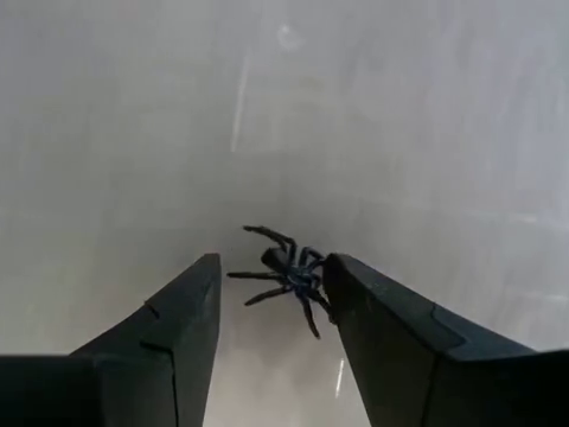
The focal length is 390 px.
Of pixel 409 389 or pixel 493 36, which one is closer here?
pixel 409 389

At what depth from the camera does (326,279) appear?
11.0 centimetres

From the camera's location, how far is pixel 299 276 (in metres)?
0.109

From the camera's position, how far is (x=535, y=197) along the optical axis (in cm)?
11.1

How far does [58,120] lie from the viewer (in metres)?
0.105

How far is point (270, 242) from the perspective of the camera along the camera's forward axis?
0.355ft

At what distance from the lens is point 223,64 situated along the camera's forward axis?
106 millimetres

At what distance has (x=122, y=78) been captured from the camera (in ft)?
0.345

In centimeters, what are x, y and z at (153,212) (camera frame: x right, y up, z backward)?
(-3.7, 0.0, -10.7)

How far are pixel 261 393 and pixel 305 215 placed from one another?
52 mm

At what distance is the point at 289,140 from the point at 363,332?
5.3 centimetres

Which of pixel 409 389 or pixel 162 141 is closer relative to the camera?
pixel 409 389

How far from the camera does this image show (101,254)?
0.349 feet

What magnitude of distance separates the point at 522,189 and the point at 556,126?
0.063 ft

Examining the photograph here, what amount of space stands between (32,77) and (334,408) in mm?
128

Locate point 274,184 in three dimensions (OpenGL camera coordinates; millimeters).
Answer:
(-3, 8, -108)

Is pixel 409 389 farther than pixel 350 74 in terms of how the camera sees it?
No

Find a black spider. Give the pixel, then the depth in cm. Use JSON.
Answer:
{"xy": [287, 275], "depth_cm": 10.9}
